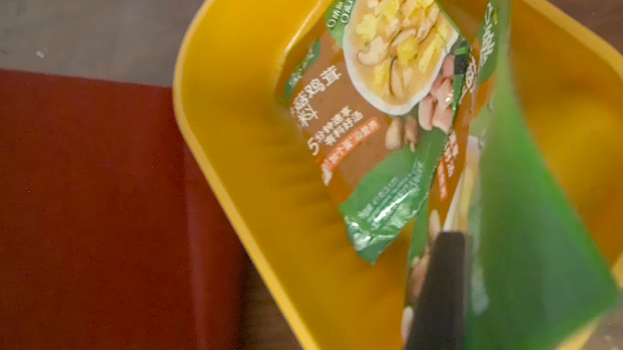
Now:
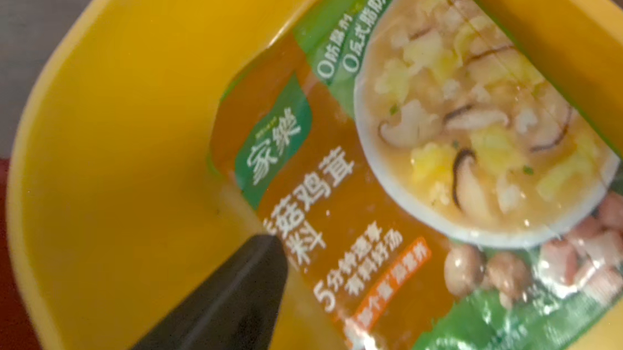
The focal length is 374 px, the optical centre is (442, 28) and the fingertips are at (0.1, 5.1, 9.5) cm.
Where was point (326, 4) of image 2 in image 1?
out of view
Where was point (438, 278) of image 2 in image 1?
[381, 140]
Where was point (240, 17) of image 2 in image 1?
[288, 4]
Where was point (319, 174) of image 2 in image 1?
[319, 79]
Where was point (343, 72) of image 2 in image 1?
[340, 23]
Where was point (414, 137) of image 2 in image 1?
[377, 58]
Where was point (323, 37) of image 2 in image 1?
[332, 6]
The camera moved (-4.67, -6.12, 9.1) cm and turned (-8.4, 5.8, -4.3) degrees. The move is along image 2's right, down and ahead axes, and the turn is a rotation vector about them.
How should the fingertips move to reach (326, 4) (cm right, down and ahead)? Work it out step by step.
Match in image 1: out of view, so can't triangulate
Estimated depth ≈ 15.2 cm
Right of the camera = (x - centre x) × depth / focal length = (326 - 442) × 15.2 / 374 = -4.7 cm
Down from the camera = (y - centre y) × depth / focal length = (4 - 28) × 15.2 / 374 = -1.0 cm
Offset = (right, down, depth) - fingertips = (-4.7, -1.0, 15.2) - (0.1, 5.1, 9.5) = (-4.8, -6.1, 5.7) cm
Between the fingers? no
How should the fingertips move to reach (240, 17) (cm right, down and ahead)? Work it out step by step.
Match in image 1: (288, 4)
Lens distortion: small
With the camera's turn undone = (288, 4) rotated by (8.4, -5.8, 4.3) degrees = (242, -69)
Disparity in y = -69 - 17 = -86 px
Pixels from centre = -69 - 28 = -97 px
Depth = (focal length × move down - pixels from centre × move ahead) / disparity = (374 × (-6.12) - (-97) × 9.1) / (-86) = (-2288.88 - (-882.7)) / (-86) = -1406.18 / (-86) = 16.4 cm
Right of the camera = (x - centre x) × depth / focal length = (240 - 442) × 16.4 / 374 = -8.9 cm
Down from the camera = (y - centre y) × depth / focal length = (17 - 28) × 16.4 / 374 = -0.5 cm
Offset = (right, down, depth) - fingertips = (-8.9, -0.5, 16.4) - (0.1, 5.1, 9.5) = (-9.0, -5.6, 6.9) cm
Between the fingers? no
